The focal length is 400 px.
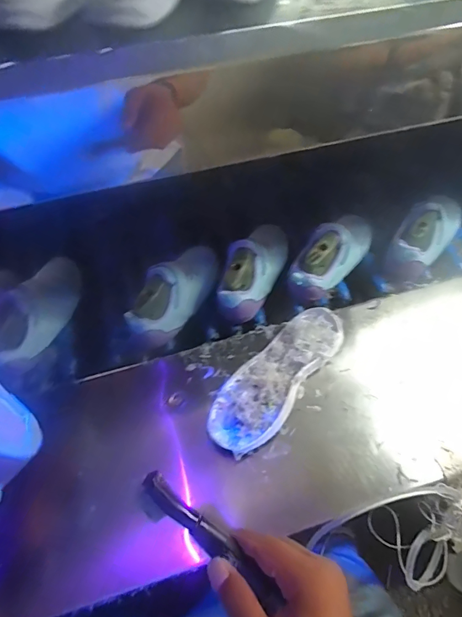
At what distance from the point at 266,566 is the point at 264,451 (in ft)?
0.596

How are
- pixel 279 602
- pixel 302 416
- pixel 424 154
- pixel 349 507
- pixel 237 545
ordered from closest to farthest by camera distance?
pixel 279 602, pixel 237 545, pixel 349 507, pixel 302 416, pixel 424 154

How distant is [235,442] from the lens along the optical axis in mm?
443

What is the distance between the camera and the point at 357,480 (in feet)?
1.439

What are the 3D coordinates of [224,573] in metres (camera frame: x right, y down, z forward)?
(-0.004, 0.184, 0.275)

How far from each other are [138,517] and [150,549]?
0.048 m

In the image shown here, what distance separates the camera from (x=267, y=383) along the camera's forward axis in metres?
0.468

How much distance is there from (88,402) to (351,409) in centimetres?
36.1

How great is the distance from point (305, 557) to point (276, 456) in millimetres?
185

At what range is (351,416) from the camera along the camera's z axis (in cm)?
47.2

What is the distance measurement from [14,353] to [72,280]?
138 mm

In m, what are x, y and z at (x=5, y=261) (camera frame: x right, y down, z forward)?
(-0.371, -0.078, 0.674)

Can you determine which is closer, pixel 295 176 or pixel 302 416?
pixel 302 416

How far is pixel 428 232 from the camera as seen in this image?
57.2 centimetres

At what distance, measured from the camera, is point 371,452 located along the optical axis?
449 mm

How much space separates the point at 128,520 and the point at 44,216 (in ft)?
1.672

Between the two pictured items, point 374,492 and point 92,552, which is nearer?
point 374,492

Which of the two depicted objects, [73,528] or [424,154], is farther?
[424,154]

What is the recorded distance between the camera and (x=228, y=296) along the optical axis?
0.538m

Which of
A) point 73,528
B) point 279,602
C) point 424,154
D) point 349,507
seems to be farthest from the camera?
point 424,154

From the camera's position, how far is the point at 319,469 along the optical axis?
17.63 inches

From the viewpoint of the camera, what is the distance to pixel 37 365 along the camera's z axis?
0.565 m

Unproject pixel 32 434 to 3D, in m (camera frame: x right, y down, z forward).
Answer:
(-0.168, 0.107, 0.345)
